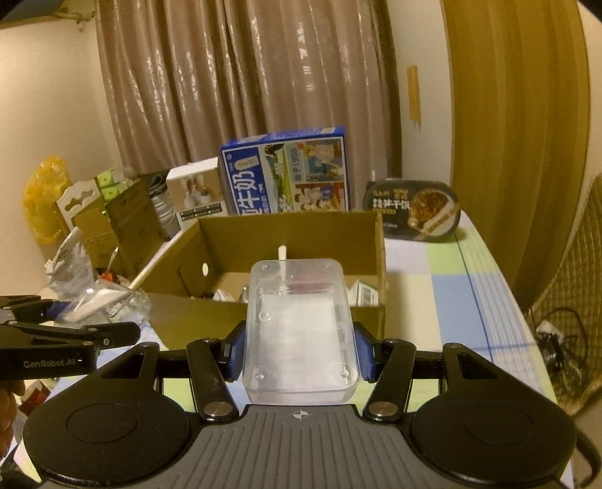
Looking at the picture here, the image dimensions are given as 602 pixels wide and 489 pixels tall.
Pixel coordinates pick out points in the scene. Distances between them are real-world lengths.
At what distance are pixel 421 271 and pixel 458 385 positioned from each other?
1.536 feet

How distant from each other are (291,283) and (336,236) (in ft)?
1.058

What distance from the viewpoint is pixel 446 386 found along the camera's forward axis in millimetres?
64

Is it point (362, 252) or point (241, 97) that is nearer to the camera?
point (362, 252)

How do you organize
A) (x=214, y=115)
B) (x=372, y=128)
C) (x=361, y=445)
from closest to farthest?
1. (x=361, y=445)
2. (x=372, y=128)
3. (x=214, y=115)

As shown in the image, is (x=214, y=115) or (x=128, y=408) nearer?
(x=128, y=408)

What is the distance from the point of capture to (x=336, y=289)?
150mm

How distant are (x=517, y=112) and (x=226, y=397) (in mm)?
799

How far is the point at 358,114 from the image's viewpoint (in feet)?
4.021

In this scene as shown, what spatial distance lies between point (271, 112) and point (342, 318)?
1.371 meters

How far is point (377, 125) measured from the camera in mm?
1250

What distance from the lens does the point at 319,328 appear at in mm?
131

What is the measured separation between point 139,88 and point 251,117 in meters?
0.861

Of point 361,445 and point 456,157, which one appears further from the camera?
point 456,157

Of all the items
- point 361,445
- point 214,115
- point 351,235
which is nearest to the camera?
point 361,445

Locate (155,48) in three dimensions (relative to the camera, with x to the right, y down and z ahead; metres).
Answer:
(-0.855, -1.264, 1.161)

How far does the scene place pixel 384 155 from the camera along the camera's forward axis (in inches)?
53.07

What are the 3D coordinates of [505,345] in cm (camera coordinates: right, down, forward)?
(30.4, 12.5, 32.1)

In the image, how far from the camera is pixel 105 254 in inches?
43.66

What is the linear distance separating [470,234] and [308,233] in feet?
1.267

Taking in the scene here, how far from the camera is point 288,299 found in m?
0.146

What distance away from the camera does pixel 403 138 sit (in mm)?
1217

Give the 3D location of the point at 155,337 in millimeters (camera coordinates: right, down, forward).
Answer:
(-253, 137, 442)
